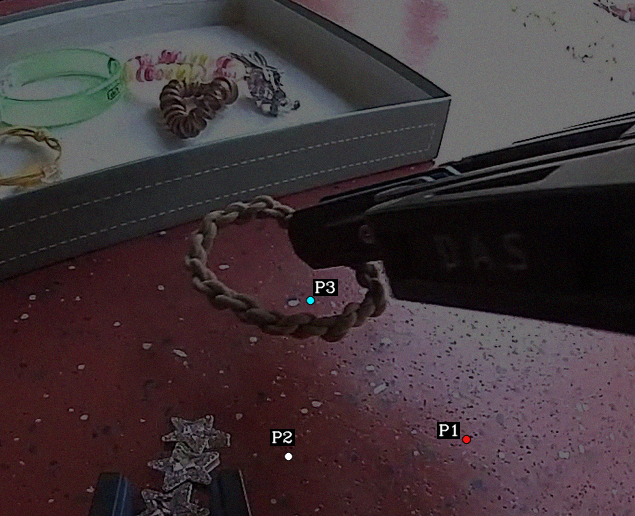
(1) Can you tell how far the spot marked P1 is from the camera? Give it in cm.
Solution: 17.3 cm
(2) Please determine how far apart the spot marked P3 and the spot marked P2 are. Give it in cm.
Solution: 6.2 cm
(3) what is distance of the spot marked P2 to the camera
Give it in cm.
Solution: 15.7 cm
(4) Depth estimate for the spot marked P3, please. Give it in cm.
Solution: 20.4 cm
